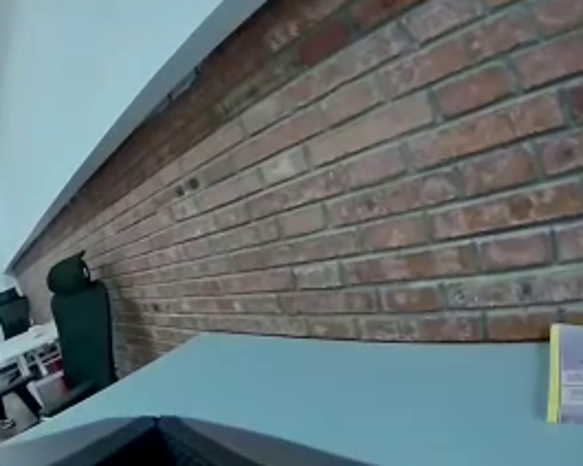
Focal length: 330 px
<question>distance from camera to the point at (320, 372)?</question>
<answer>Close to 62.0 cm.</answer>
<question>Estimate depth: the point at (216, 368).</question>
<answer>It's roughly 74.2 cm from the lens.</answer>
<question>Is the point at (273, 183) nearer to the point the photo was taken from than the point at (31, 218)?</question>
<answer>yes</answer>
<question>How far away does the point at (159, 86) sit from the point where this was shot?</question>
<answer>Close to 69.7 cm.</answer>
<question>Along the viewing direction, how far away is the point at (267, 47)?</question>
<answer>Depth: 63.4 cm.</answer>
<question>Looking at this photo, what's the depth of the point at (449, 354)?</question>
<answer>About 56.0 cm.</answer>
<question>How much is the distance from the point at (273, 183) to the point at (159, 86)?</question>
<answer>Straight line: 34.7 cm.</answer>
